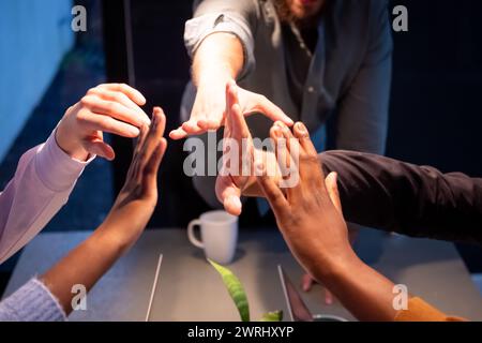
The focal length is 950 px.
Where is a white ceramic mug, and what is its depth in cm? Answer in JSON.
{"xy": [215, 235], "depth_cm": 169.5}
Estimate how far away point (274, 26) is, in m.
1.289
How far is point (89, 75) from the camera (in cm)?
129.4
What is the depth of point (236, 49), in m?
1.227
